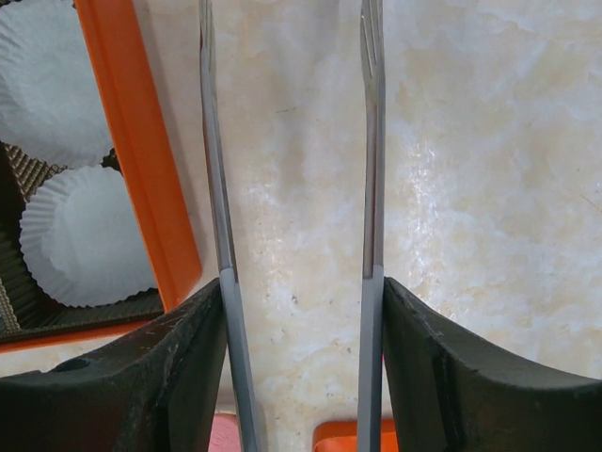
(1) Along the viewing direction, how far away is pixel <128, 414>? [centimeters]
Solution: Roughly 6.4 cm.
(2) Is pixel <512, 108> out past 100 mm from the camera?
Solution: Yep
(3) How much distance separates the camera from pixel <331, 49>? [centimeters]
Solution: Roughly 24.5 cm.
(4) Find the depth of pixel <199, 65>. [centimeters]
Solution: The depth is 25.0 cm.
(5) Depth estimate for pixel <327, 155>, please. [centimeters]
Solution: Somewhere near 26.2 cm.
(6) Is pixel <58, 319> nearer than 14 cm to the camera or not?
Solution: Nope
